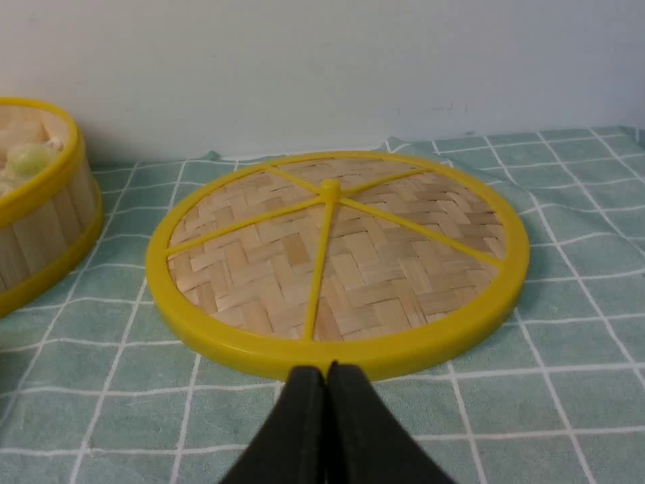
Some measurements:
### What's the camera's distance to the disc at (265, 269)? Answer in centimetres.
36.8 centimeters

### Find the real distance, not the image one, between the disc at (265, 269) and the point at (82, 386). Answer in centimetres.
12.2 centimeters

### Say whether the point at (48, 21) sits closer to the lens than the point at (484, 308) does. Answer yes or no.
no

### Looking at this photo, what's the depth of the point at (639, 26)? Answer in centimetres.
51.9 centimeters

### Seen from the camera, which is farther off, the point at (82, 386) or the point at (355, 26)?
the point at (355, 26)

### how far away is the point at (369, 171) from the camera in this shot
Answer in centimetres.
46.5 centimeters

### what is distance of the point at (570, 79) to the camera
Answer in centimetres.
54.3 centimeters

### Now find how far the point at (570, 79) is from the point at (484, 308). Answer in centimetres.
30.3 centimeters

